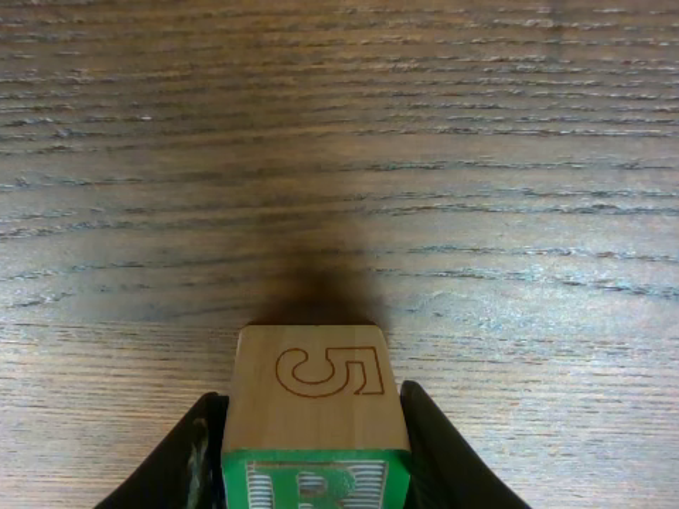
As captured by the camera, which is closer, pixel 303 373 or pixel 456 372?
pixel 303 373

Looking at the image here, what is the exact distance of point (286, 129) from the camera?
7.6cm

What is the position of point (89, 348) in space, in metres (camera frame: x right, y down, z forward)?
(-0.055, 0.021, 0.096)

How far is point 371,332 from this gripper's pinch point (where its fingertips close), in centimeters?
2.4

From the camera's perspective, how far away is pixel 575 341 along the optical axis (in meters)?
0.105

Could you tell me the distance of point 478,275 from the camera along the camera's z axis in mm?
94

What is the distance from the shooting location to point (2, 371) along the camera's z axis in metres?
0.098

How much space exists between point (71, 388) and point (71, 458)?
0.090 feet

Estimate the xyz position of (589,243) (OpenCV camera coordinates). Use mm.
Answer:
(48, -2, 92)

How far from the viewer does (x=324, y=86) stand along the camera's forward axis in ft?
0.241

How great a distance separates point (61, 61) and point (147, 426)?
85 mm

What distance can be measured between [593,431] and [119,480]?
126mm

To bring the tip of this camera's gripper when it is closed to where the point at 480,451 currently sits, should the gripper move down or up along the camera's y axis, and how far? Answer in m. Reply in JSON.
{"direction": "down", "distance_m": 0.018}

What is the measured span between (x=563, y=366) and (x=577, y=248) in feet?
0.105

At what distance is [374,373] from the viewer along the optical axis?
0.279 ft

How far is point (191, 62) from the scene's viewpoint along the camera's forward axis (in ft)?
0.228

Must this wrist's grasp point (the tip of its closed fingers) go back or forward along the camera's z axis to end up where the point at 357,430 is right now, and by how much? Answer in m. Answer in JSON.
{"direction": "back", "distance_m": 0.020}

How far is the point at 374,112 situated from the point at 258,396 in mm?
52

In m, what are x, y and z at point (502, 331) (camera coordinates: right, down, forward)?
(0.035, 0.017, 0.102)

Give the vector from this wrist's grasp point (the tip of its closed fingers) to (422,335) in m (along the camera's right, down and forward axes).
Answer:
(0.027, -0.016, 0.006)

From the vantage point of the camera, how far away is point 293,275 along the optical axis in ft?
0.298

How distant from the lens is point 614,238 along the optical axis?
92 millimetres

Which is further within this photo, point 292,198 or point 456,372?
point 456,372

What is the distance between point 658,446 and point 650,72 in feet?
0.326
